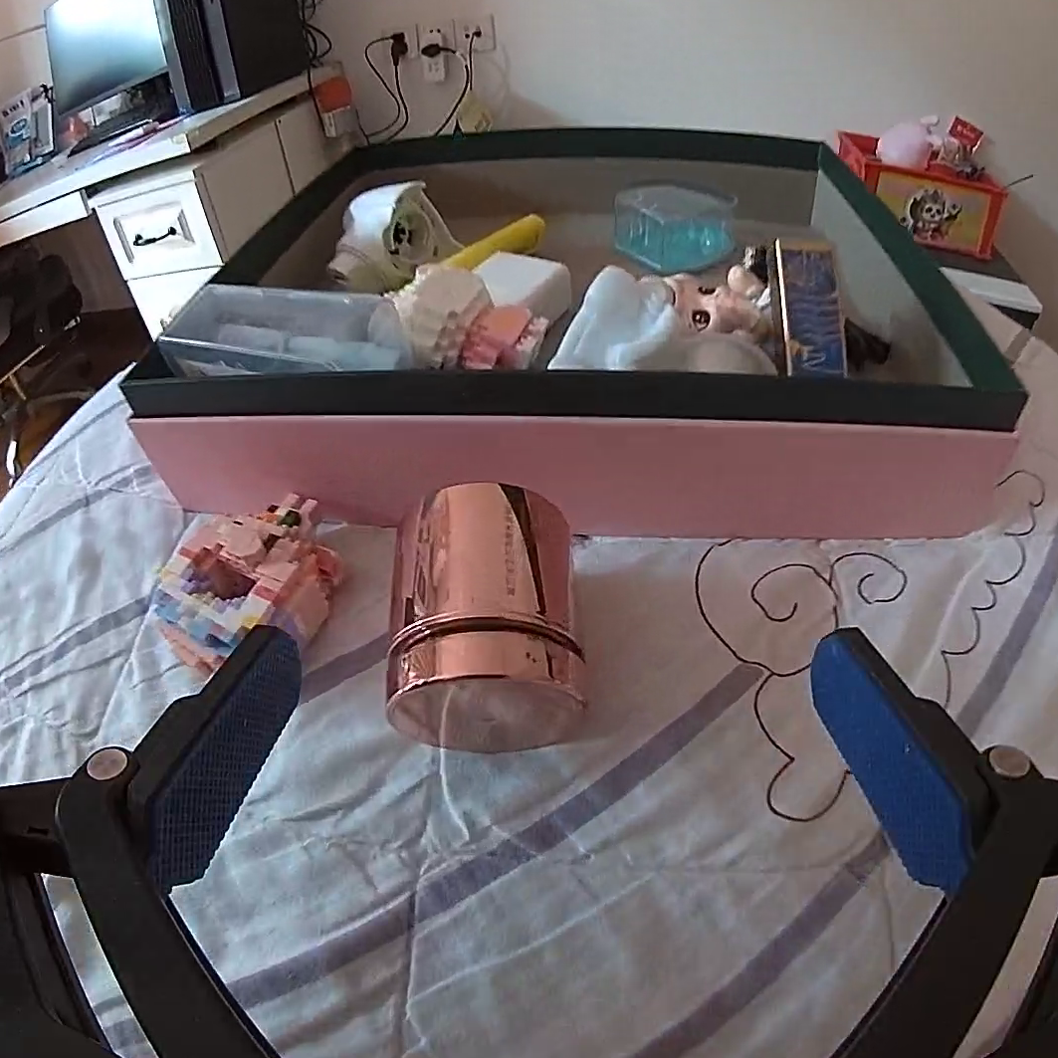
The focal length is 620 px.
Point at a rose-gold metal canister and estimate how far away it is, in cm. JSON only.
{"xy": [483, 661], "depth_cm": 11.5}
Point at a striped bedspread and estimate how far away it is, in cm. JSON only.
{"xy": [682, 886], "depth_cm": 11.0}
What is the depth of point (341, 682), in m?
0.151
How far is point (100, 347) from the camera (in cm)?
170.2
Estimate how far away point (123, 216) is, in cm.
86.6
